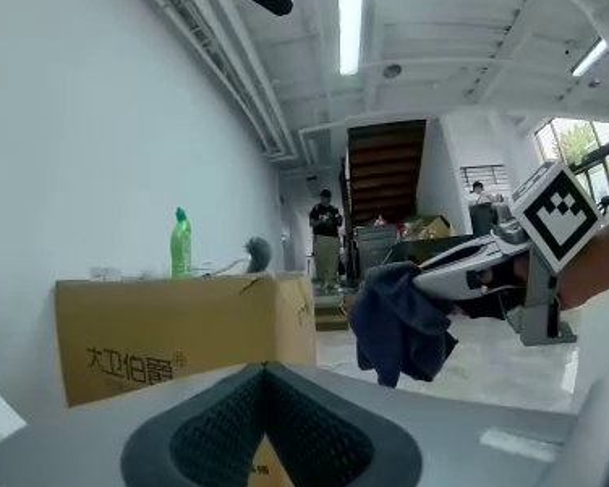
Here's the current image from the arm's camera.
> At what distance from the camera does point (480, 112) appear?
3.16 m from the camera.
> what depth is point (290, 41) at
2.05 m, roughly.
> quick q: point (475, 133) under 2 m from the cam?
No.
